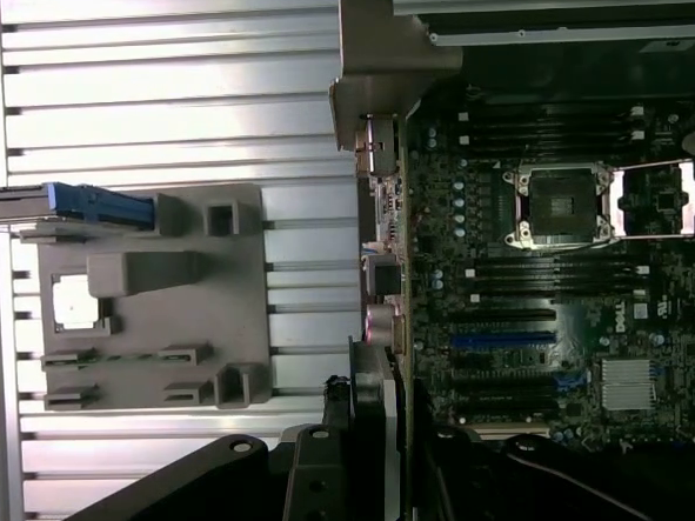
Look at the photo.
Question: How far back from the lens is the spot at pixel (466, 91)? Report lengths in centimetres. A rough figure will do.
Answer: 37 centimetres

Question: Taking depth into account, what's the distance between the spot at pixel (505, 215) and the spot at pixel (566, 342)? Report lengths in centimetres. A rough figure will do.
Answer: 13 centimetres

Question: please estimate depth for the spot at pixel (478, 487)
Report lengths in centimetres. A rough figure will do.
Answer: 8 centimetres

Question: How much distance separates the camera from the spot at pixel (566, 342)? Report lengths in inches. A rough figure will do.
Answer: 16 inches

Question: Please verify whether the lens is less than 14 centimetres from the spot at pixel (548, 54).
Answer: No

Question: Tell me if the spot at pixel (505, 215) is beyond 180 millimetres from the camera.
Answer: Yes

